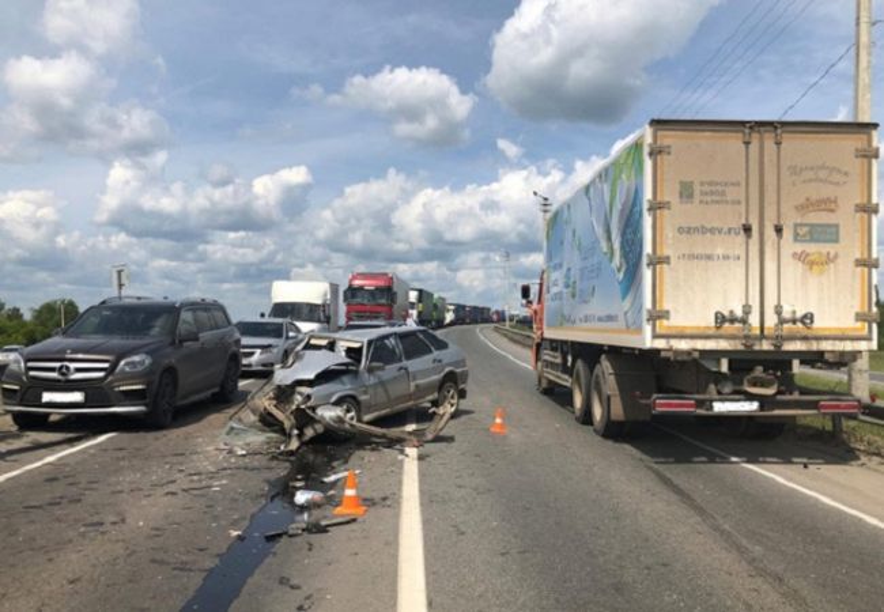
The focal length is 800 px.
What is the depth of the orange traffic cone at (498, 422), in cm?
1148.4
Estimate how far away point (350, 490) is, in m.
6.68
